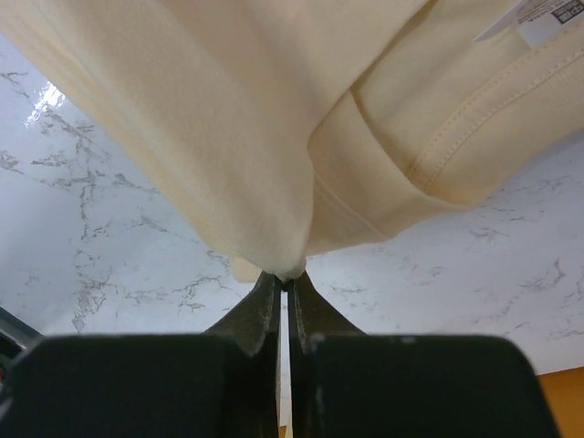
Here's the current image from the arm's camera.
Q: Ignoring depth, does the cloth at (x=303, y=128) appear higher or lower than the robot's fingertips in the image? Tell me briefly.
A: The cloth at (x=303, y=128) is higher in the image.
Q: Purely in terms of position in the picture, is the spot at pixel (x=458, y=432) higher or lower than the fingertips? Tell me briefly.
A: The spot at pixel (x=458, y=432) is lower in the picture.
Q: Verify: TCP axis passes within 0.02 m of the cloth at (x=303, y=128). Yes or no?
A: no
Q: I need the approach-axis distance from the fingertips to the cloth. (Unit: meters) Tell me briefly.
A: Close to 0.033 m.
